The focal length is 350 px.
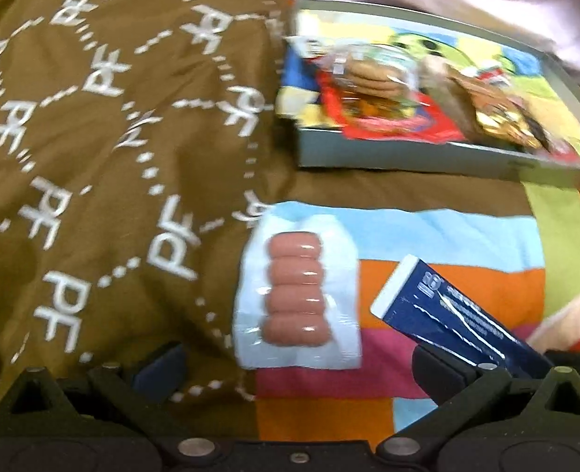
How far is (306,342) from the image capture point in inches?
6.69

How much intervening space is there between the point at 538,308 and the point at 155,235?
0.24 metres

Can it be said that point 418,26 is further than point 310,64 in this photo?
Yes

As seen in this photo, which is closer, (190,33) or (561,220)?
(190,33)

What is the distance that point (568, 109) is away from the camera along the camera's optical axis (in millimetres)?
312

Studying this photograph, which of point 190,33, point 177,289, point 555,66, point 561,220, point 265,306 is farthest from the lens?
point 555,66

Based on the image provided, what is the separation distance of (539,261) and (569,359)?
0.245 ft

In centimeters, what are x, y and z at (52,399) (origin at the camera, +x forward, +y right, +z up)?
(6.6, -6.1, -4.0)

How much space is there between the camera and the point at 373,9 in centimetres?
34.1

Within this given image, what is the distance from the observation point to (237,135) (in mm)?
198

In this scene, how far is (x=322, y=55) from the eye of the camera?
10.16 inches

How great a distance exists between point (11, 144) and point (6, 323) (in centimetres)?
10.3

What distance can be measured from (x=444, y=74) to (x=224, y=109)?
193 mm

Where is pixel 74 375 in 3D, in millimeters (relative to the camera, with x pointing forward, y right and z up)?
(123, -95, -59)

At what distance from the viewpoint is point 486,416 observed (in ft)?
0.23

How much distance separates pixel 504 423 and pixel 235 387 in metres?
0.12

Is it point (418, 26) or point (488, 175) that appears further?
point (418, 26)

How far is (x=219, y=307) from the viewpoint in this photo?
0.17 metres

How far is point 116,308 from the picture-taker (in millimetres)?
144

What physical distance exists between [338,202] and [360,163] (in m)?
0.03

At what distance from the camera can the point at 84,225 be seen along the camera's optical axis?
0.15 metres

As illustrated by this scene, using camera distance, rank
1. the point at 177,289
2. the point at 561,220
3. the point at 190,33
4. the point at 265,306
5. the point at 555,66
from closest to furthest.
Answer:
the point at 177,289 → the point at 265,306 → the point at 190,33 → the point at 561,220 → the point at 555,66

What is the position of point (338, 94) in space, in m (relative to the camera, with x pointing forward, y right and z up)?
(0.233, 0.034, 0.101)
